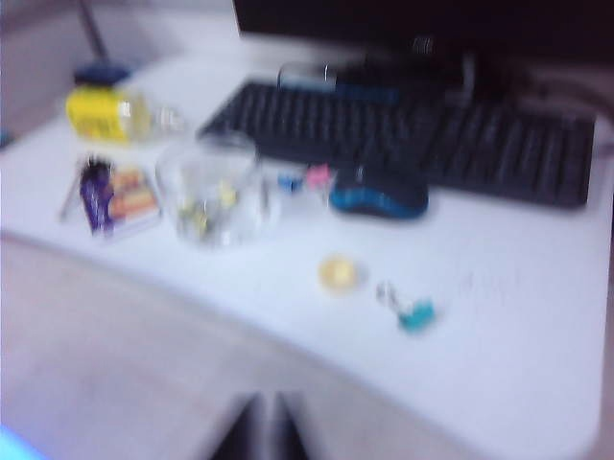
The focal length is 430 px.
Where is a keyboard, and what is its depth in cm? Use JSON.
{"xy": [483, 148], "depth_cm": 45.6}
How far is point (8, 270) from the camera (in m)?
0.507
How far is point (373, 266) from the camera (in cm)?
38.1
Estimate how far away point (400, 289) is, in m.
0.359
